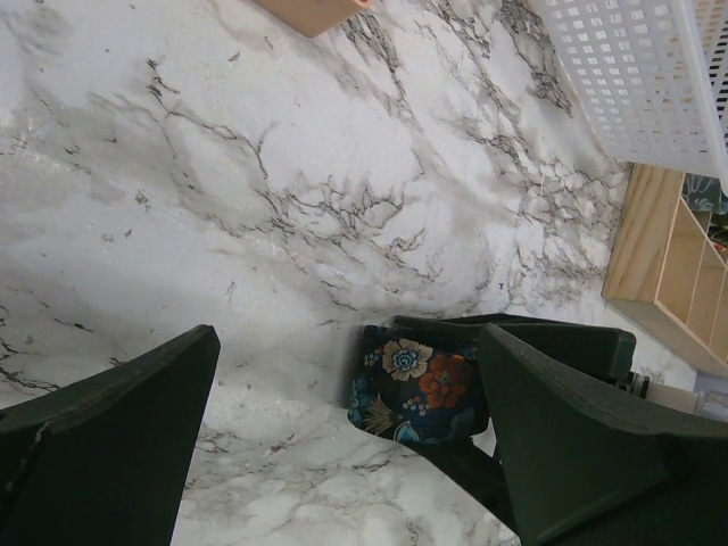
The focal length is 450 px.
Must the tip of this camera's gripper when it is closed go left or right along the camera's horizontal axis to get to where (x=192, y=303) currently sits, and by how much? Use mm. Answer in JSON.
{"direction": "left", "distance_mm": 70}

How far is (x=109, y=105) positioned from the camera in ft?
0.55

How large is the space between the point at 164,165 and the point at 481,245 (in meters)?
0.22

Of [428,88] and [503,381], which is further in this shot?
[428,88]

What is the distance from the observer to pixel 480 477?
8.63 inches

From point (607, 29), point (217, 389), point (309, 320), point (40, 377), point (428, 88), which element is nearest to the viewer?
point (40, 377)

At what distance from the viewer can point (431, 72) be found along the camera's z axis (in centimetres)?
27.3

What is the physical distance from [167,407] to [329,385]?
0.14 m

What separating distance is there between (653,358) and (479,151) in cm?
44.4

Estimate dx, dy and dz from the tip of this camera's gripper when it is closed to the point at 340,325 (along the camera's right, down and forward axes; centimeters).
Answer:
(-0.8, 0.7, 9.9)

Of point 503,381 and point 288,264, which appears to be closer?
point 503,381

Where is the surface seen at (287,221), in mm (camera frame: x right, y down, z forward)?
(-40, -28, 221)

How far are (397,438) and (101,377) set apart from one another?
0.15 meters

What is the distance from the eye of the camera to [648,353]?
1.846 ft

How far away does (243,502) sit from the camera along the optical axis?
8.73 inches

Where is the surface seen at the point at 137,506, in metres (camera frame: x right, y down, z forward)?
(-0.051, 0.050, 0.097)

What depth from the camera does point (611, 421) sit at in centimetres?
7.2

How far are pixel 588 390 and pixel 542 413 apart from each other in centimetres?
1.3

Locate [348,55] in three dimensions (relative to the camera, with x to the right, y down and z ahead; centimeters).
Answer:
(-1.0, -11.8, 23.3)

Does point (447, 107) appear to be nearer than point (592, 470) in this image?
No

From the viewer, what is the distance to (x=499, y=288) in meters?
0.34

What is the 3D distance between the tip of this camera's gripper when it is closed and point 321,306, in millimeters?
92

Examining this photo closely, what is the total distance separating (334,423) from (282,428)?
0.112 feet

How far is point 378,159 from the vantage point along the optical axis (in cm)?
25.3

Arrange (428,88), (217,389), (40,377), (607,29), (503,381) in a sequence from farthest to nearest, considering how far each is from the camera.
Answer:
(607,29), (428,88), (217,389), (40,377), (503,381)

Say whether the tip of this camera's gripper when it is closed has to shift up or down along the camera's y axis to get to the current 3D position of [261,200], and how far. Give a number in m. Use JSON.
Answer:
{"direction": "up", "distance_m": 0.056}

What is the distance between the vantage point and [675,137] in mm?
335
